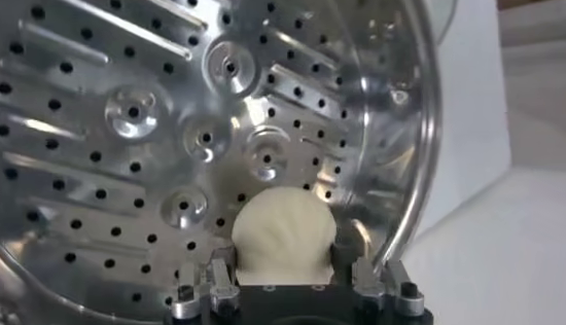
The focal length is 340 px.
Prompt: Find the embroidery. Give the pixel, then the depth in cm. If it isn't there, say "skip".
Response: skip

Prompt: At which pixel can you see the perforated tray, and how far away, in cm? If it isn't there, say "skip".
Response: (135,135), 21.7 cm

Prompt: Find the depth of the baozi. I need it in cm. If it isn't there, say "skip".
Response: 23.0 cm

